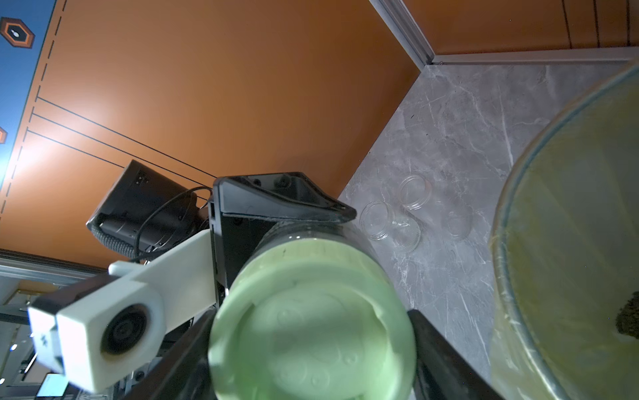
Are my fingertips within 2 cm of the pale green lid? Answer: Yes.
